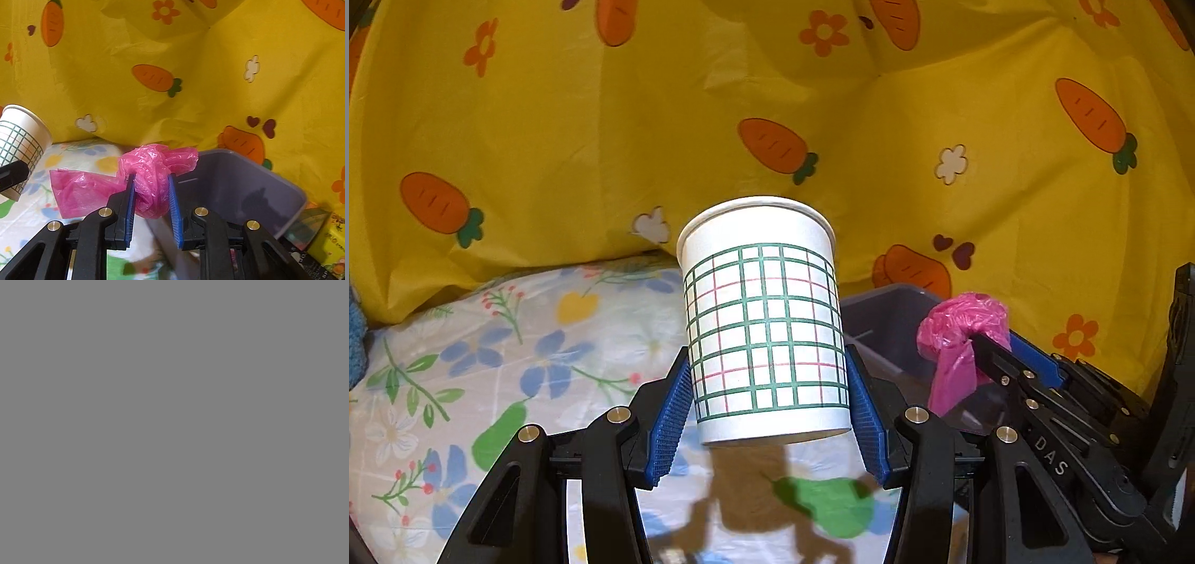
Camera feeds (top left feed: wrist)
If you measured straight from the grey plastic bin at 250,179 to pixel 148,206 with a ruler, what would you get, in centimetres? 27.4 centimetres
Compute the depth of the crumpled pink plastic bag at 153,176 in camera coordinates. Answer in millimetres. 117 millimetres
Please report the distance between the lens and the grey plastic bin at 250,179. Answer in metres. 0.320 metres
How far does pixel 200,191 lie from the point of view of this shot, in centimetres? 37.6 centimetres
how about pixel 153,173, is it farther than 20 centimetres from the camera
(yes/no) no
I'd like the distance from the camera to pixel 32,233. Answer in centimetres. 19.1 centimetres
